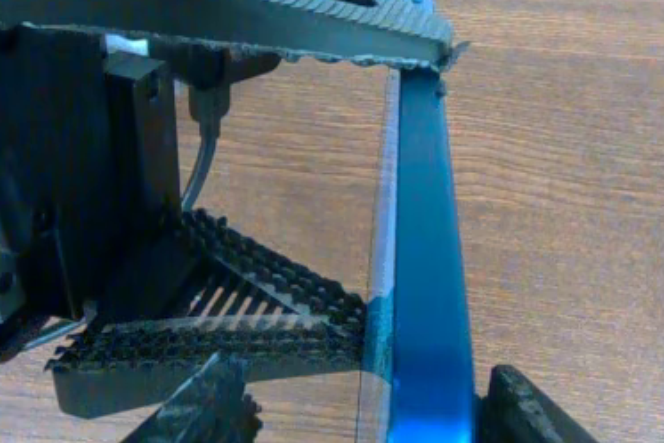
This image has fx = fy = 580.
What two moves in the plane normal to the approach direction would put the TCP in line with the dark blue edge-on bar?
right: 0.009 m and up: 0.020 m

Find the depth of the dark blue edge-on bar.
0.071 m

